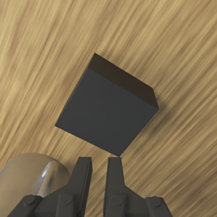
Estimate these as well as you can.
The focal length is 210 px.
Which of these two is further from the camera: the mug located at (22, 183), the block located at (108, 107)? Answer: the mug
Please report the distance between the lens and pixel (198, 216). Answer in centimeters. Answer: 31.0 centimeters
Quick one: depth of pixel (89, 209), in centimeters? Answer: 31.4 centimeters
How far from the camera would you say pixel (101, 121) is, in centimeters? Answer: 18.4 centimeters
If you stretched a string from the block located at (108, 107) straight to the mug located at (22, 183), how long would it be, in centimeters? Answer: 12.7 centimeters
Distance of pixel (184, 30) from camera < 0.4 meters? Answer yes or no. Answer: yes
